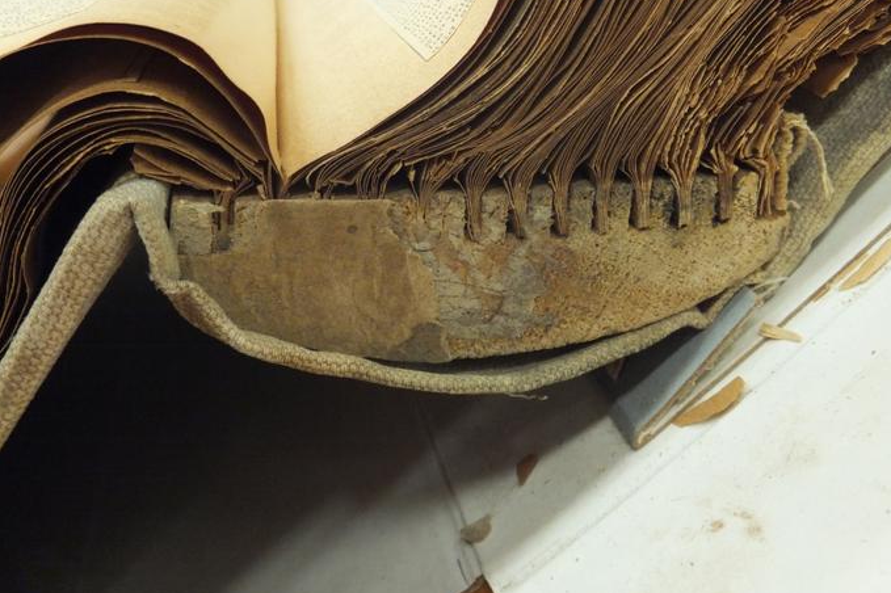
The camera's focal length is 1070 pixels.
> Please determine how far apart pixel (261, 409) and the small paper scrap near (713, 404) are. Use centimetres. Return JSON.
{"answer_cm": 10.7}
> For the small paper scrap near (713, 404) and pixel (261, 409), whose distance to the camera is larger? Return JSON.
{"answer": "pixel (261, 409)"}
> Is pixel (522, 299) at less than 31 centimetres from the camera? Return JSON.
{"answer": true}
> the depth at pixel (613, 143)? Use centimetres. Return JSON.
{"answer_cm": 20.2}
